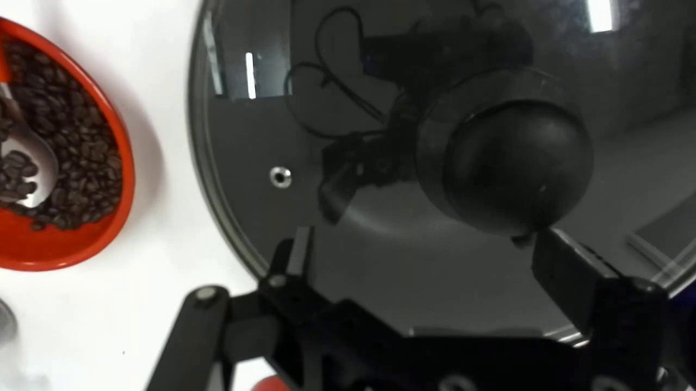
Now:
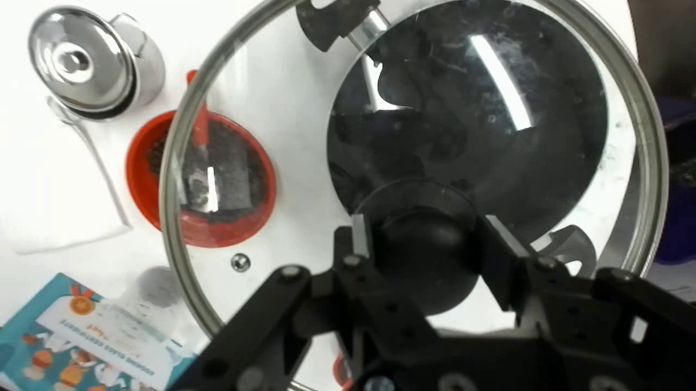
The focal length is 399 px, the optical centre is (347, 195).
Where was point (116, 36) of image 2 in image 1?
out of view
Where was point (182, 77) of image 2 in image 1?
out of view
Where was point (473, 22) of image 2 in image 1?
out of view
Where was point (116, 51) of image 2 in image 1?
out of view
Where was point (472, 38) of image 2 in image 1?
out of view
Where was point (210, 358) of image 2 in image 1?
on the gripper
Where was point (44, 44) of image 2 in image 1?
out of view
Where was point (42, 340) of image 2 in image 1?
out of view
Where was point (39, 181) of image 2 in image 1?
out of view
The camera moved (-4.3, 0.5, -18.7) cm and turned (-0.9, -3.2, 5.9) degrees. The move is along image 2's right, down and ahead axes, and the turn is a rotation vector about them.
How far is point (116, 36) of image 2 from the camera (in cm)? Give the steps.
Same point in image 1: out of view, so can't triangulate
Depth by eye ≈ 36.4 cm
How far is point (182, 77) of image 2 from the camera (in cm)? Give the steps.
Same point in image 1: out of view, so can't triangulate
Depth by eye ≈ 43.7 cm
